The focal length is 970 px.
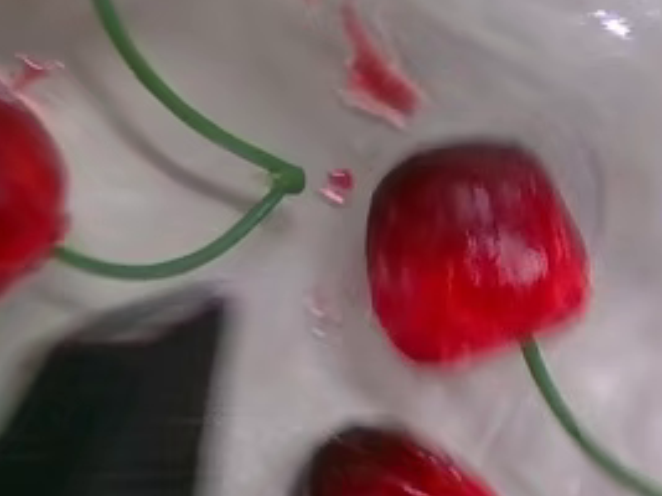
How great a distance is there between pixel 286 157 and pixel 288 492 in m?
0.046

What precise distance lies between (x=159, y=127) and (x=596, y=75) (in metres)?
0.061

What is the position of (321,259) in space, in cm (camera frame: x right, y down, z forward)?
(-0.1, 0.1, 13.4)

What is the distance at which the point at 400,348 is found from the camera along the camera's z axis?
12.5 centimetres

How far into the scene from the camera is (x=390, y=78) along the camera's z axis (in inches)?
5.27

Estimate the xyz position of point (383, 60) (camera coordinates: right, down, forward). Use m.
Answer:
(0.007, -0.026, 0.133)

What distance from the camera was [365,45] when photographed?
13.2 cm

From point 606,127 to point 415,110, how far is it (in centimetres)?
2.9

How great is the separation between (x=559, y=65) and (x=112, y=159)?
0.206 feet

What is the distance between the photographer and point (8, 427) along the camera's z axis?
76mm

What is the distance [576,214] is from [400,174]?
0.109ft

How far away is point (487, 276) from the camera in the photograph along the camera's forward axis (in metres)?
0.117

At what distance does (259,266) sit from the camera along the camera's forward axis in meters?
0.133

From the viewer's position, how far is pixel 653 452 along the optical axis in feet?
0.470

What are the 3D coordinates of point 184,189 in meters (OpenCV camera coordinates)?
(-0.019, -0.008, 0.130)

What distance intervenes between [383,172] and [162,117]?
0.098 feet

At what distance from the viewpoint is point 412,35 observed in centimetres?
13.4

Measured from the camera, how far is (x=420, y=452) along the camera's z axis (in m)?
0.126
